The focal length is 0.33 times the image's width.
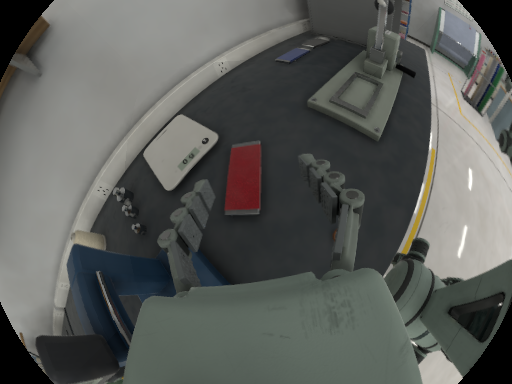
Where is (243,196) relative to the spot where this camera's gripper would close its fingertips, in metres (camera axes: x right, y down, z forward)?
(-0.020, 0.016, 0.134)

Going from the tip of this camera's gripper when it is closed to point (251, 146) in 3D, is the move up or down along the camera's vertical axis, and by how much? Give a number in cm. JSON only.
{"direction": "up", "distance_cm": 8.1}

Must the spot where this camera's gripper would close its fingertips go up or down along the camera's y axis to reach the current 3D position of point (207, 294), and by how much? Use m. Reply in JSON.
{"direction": "down", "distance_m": 0.042}

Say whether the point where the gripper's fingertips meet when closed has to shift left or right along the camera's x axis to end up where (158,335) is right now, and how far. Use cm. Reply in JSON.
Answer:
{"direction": "left", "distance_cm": 2.8}

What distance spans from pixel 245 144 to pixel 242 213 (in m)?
0.142

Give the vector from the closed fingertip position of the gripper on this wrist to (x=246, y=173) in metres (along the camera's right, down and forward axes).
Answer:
(-0.016, -0.025, 0.151)

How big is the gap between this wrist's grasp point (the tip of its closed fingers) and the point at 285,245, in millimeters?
142

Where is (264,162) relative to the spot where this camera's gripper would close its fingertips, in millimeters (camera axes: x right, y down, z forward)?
(17, -48, 165)

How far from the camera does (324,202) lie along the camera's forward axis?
0.102m

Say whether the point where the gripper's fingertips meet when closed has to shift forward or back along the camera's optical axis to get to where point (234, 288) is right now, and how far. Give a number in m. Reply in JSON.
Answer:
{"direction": "back", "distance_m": 0.102}

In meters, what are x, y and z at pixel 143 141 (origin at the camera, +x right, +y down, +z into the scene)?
(-0.365, -0.164, 0.443)

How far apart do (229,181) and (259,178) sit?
0.056 metres

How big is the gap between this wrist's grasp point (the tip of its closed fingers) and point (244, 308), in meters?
0.119

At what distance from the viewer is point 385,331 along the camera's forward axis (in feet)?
0.065

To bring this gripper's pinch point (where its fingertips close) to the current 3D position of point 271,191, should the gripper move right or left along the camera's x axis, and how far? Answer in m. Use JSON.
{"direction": "right", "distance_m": 0.028}

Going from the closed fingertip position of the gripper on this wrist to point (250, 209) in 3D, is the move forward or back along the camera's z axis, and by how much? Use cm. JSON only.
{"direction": "forward", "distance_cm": 12.3}

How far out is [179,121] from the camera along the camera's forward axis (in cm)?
42.1

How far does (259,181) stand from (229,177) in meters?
0.058

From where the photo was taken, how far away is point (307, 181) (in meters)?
0.139

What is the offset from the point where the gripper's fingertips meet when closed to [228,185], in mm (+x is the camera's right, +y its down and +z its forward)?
(-48, -4, 150)
